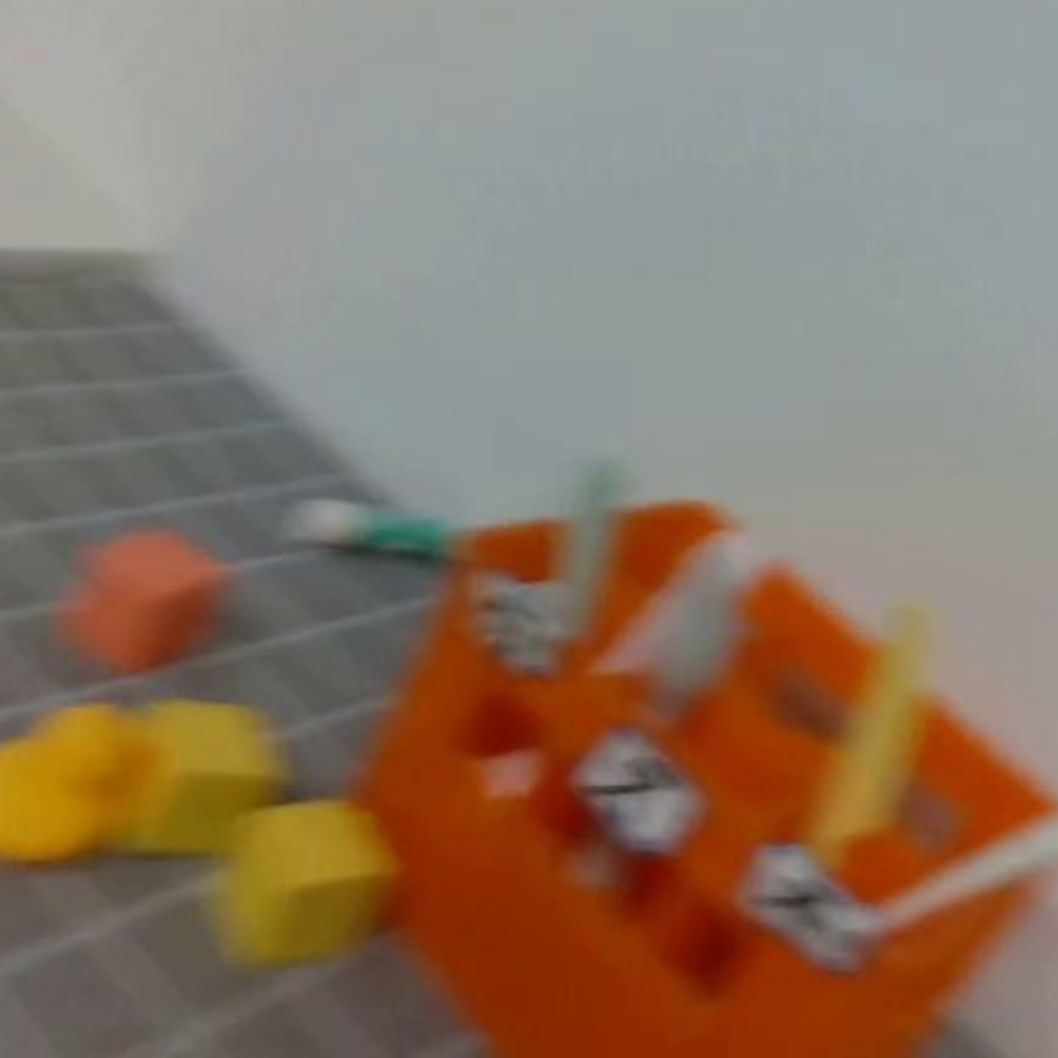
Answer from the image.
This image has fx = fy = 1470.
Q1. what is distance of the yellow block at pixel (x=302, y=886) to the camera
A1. The yellow block at pixel (x=302, y=886) has a depth from the camera of 45.1 centimeters.

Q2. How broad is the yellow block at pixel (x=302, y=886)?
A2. To grasp the yellow block at pixel (x=302, y=886), the gripper must open about 5.5 centimeters.

